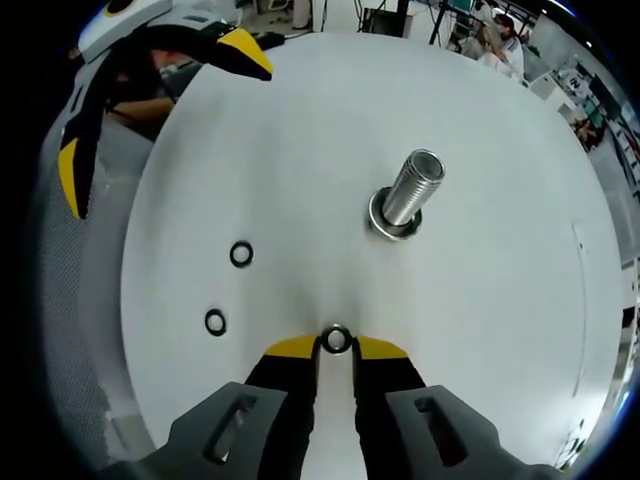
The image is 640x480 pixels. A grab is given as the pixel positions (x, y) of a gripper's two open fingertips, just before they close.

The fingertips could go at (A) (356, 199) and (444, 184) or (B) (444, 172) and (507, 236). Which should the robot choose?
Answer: A

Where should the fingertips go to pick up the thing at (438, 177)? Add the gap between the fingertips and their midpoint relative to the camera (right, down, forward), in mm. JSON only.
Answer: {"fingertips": [[397, 154], [420, 248]], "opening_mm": 60, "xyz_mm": [45, -27, 109]}

